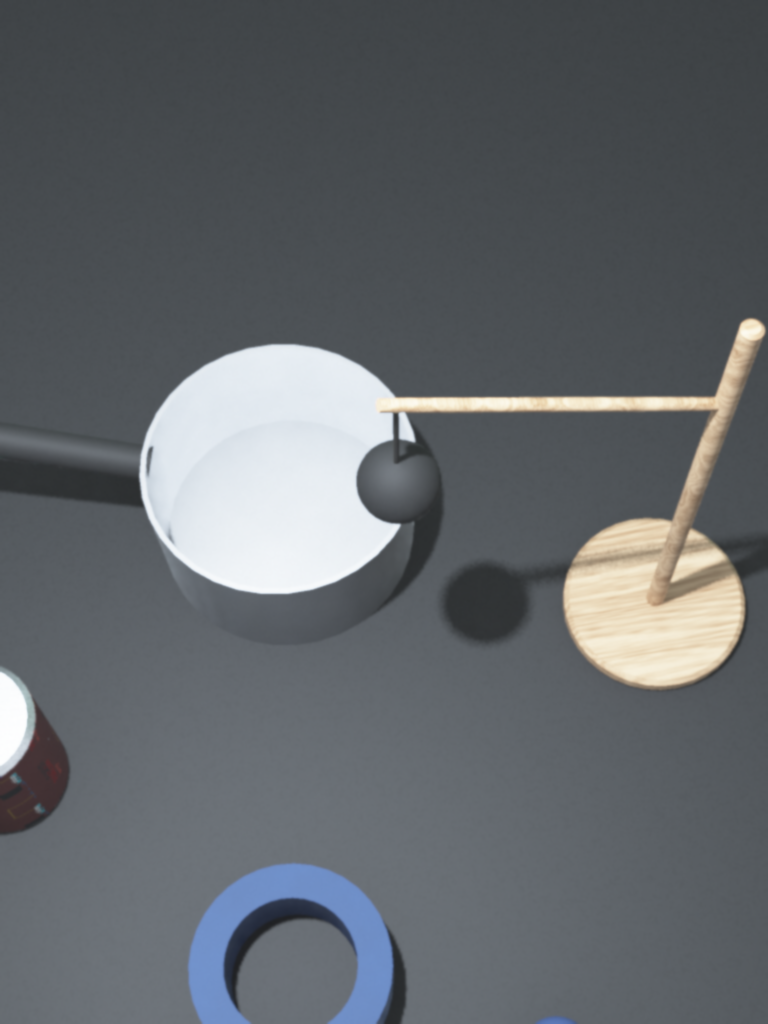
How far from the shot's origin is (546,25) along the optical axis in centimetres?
127.0

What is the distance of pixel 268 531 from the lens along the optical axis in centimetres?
108.8

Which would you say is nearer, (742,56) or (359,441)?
(359,441)

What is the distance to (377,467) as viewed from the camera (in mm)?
806

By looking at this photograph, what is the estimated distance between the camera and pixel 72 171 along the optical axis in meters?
1.218

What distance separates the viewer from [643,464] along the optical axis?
1110 millimetres

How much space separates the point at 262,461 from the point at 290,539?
6.1 centimetres

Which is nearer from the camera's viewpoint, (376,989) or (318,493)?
(376,989)

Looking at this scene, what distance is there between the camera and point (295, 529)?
42.86 inches

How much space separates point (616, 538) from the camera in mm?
1072

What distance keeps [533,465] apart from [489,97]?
1.021 ft

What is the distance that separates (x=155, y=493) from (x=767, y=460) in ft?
1.344

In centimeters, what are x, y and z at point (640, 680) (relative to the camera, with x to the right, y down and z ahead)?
(16.1, 10.6, 103.2)

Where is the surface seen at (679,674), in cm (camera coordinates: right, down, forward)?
(18.5, 10.2, 103.2)

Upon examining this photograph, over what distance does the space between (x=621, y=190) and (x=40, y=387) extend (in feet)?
1.452

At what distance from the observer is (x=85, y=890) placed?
0.994 metres

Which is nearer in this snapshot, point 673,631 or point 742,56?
point 673,631
